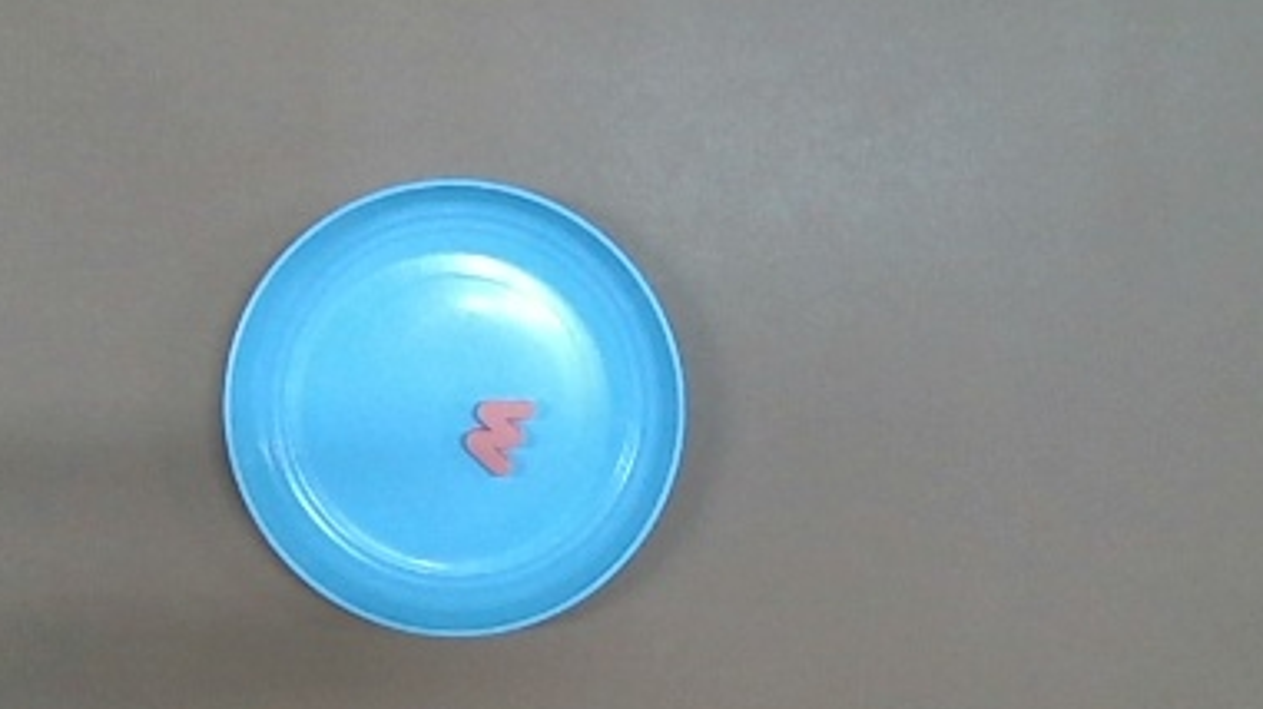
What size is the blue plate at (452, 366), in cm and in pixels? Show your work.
True size ~ 19.7 cm
Edge pixels: (227, 407), (684, 407)
Apparent size = 684 - 227 = 457 px
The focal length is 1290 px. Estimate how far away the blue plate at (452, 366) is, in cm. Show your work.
Distance from the camera = focal length * true size / apparent size = 1290 * 19.7 / 457 = 55.6 cm
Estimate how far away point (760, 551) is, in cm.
58.0
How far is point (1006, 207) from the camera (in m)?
0.559
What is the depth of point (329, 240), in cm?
54.7
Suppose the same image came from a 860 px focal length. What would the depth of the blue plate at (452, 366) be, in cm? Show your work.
Distance from the camera = focal length * true size / apparent size = 860 * 19.7 / 457 = 37.1 cm
